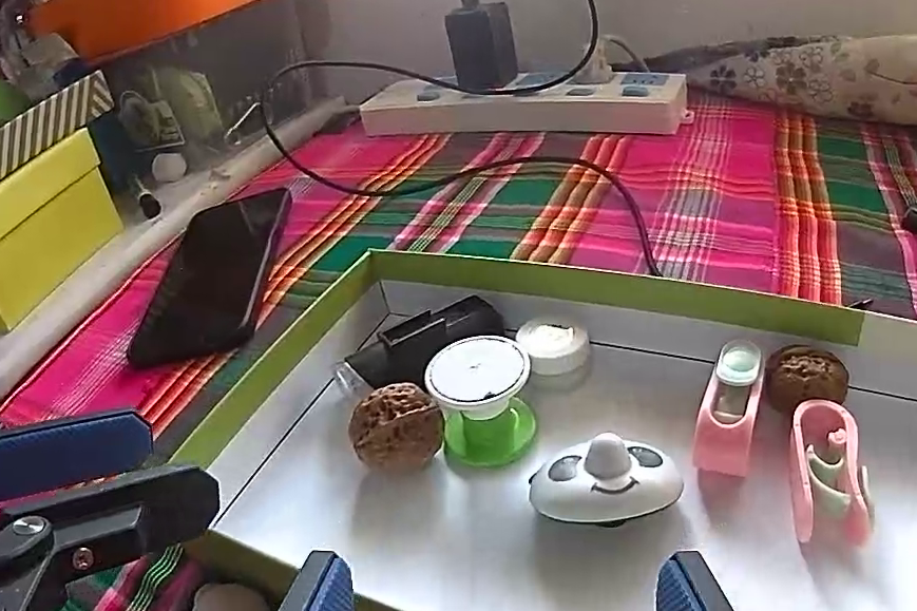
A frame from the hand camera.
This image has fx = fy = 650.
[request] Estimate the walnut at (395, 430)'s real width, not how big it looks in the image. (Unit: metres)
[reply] Looks like 0.032 m.
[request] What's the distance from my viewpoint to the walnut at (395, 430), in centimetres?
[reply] 20.9 cm, roughly.
